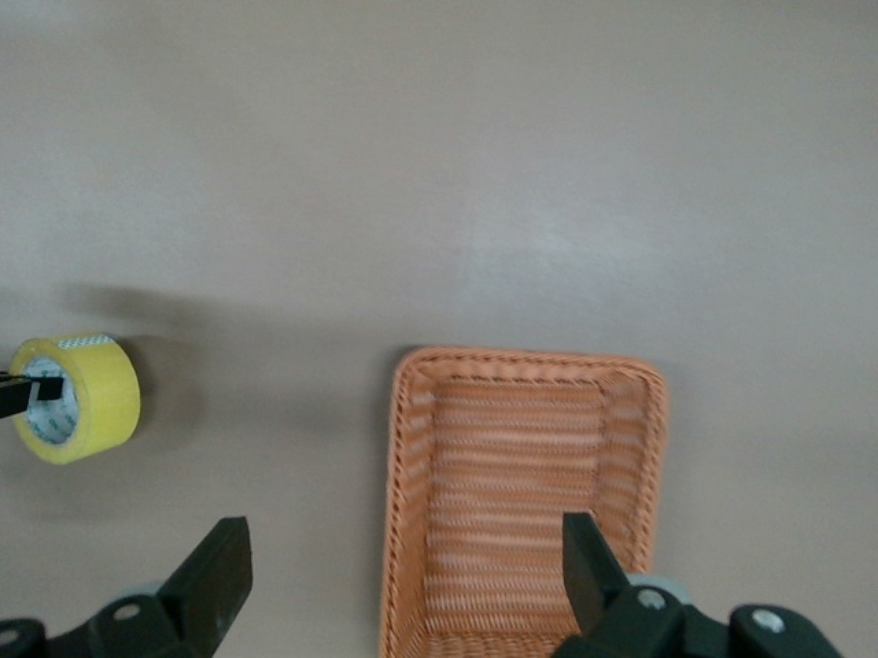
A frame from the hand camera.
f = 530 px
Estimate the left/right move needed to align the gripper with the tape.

29.2 cm left

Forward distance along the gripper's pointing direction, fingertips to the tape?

29.5 cm

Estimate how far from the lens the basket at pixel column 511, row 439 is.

53.3 cm

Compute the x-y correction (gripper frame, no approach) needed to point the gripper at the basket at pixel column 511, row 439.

8.3 cm right and 9.1 cm down

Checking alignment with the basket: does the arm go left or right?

right

